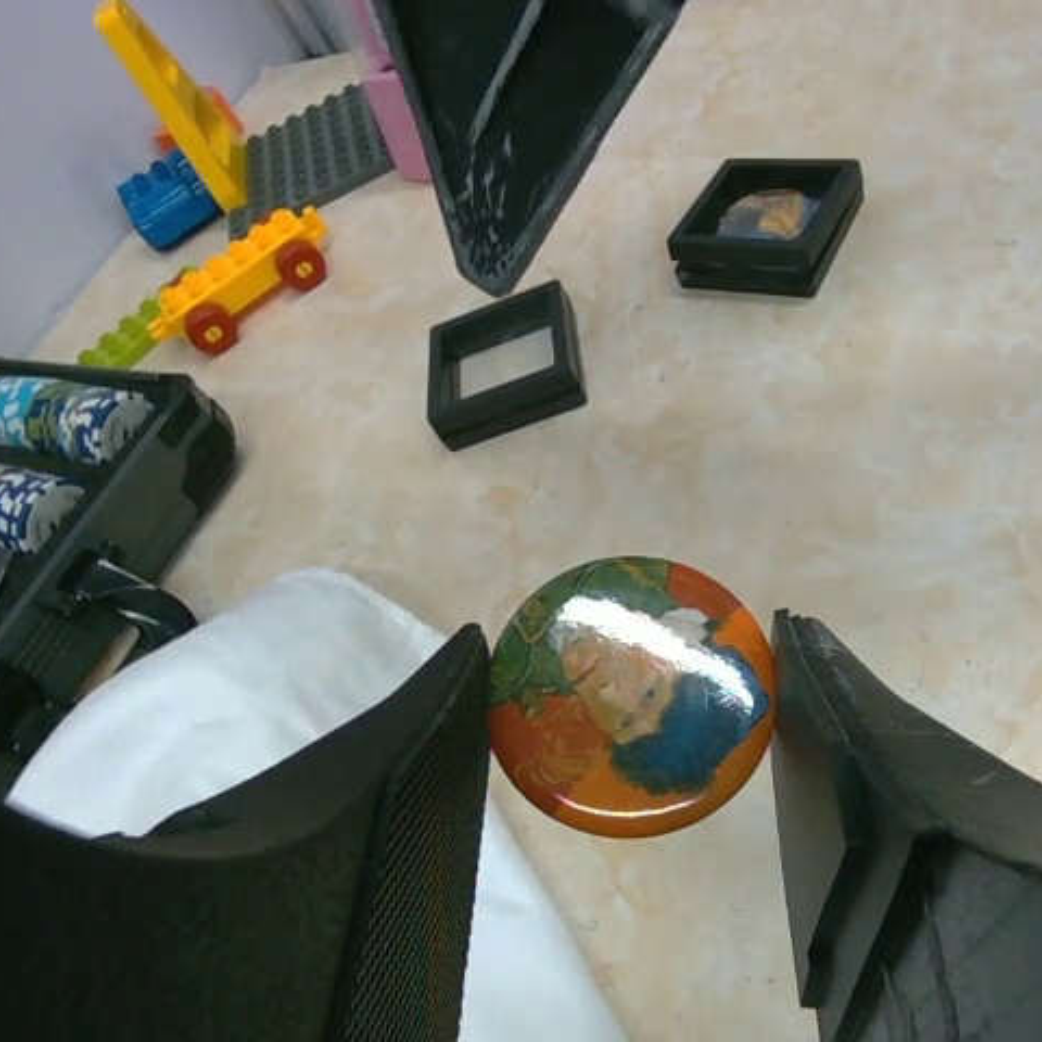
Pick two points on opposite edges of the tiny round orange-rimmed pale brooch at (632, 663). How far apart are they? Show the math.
Physical size ≈ 4.0 cm
Opposite edges: (632, 558), (632, 836)
Size in pixels = 836 − 558 = 278 px
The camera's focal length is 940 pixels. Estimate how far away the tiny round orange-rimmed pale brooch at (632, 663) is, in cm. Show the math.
Depth = focal length × physical size / size in pixels = 940 × 4.0 / 278 = 13.5 cm
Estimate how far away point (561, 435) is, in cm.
41.5
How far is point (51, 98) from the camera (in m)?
0.643
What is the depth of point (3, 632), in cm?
37.9
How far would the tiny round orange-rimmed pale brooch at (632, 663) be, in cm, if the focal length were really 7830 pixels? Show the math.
Depth = focal length × physical size / size in pixels = 7830 × 4.0 / 278 = 112.7 cm
